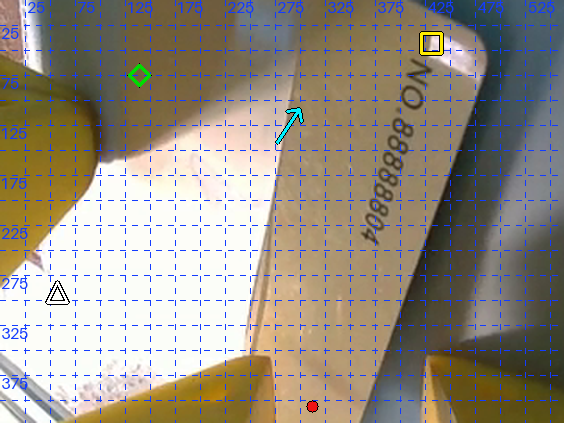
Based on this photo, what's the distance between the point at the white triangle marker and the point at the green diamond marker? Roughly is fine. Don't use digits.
eight centimetres
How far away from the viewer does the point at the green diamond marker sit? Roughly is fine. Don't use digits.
eleven centimetres
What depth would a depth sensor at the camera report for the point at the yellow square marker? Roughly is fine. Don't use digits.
seven centimetres
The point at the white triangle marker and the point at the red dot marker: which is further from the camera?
the point at the white triangle marker
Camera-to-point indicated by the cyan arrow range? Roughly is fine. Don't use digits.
eight centimetres
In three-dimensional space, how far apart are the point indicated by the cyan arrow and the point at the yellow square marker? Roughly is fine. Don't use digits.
two centimetres
